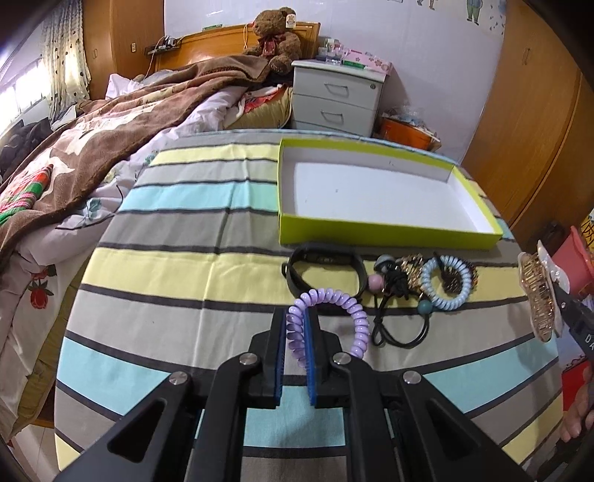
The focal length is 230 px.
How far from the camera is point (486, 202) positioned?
290 mm

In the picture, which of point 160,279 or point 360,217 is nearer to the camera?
point 160,279

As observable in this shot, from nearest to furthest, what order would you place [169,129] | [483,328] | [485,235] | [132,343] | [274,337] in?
[274,337] < [132,343] < [483,328] < [485,235] < [169,129]

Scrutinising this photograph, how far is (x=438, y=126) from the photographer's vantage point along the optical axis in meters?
1.023

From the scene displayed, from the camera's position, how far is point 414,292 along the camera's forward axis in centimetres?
17.3

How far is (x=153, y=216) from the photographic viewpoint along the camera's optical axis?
8.40 inches

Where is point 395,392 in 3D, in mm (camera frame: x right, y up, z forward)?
(35, -47, 62)

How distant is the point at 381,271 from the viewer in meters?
0.176

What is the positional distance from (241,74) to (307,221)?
0.974 meters

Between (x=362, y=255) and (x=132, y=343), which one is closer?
(x=132, y=343)

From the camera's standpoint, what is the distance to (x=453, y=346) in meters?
0.148

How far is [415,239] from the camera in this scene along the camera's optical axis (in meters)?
0.198

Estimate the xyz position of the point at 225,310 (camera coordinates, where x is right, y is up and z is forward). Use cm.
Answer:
(-5.0, -4.1, 16.0)

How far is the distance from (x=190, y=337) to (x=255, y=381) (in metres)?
0.097

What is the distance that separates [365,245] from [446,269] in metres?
0.085

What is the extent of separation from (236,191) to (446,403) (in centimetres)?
25.3

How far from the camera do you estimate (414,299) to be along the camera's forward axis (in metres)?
0.176

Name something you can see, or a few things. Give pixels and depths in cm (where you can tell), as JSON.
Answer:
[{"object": "teddy bear", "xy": [275, 37]}, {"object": "gold ornament", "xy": [412, 269]}, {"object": "grey bedside cabinet", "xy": [334, 100], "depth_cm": 81.9}, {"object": "pale blue spiral hair tie", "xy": [444, 284]}, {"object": "black wristband", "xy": [322, 273], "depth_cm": 18.6}, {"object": "open lime-green box", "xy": [371, 234], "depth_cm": 19.0}]
